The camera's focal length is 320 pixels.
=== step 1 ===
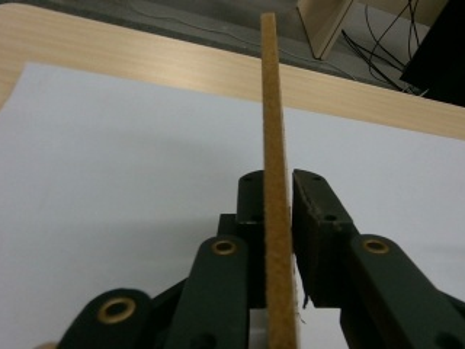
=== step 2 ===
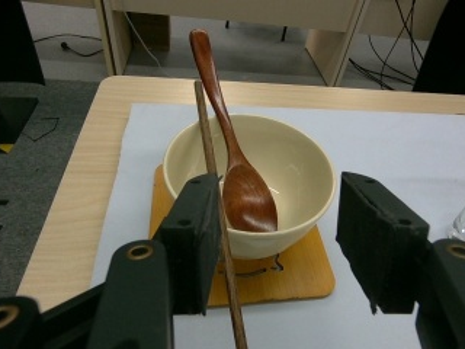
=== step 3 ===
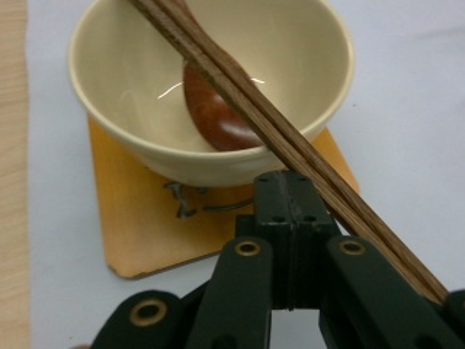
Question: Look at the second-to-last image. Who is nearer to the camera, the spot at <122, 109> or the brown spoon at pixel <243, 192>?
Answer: The brown spoon at pixel <243, 192>

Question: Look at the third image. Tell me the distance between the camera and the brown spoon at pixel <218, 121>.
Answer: 16.0 cm

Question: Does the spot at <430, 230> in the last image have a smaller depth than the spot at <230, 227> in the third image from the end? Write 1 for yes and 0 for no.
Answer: 0

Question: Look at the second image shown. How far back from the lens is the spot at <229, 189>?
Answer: 24.0 cm

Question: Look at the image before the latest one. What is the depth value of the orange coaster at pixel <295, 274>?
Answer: 23.7 cm

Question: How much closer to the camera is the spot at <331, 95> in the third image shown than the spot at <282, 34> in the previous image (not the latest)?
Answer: 215.2 cm

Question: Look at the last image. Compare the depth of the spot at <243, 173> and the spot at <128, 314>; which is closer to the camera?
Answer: The spot at <128, 314>

